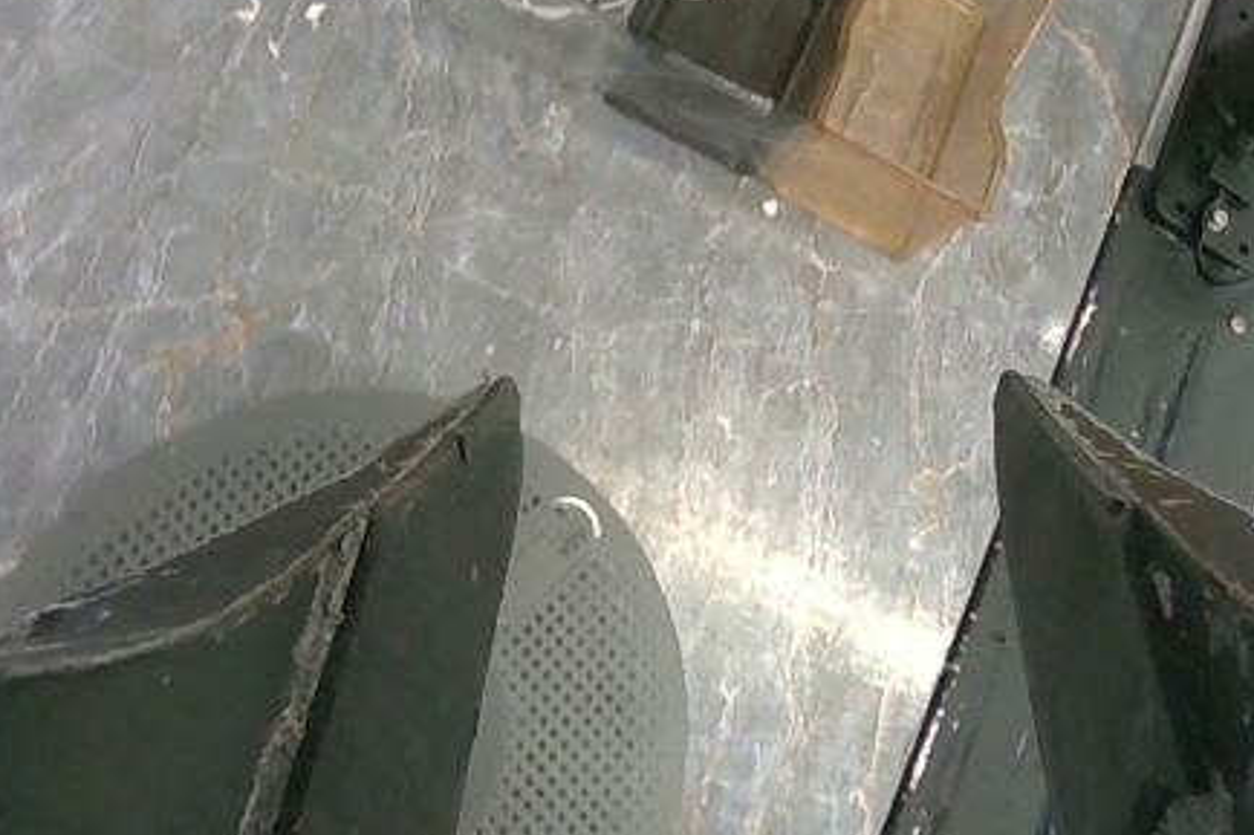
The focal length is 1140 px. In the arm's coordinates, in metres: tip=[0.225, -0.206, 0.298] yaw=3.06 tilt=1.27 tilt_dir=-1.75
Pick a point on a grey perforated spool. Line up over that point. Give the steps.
Grey perforated spool: at (582, 741)
Spot straight below the gripper: (542, 588)
Offset right in the image: about 0.015 m
Offset up in the image: about -0.044 m
Image right, in the arm's axes = (cos(yaw), sin(yaw)) = (cos(3.06), sin(3.06)) = (-0.997, 0.082)
Image up, in the arm's axes = (-sin(yaw), cos(yaw)) = (-0.082, -0.997)
Move = offset right * image right + offset up * image up = 0.015 * (-0.997, 0.082) + (-0.044) * (-0.082, -0.997) = (-0.011, 0.045) m
Goal = tip + move = (0.225, -0.206) + (-0.011, 0.045) = (0.214, -0.161) m
Length of the move = sqrt((-0.011)^2 + 0.045^2) = 0.046 m
Lined up before the move (within 0.02 m)? 0.046 >= 0.02, so no
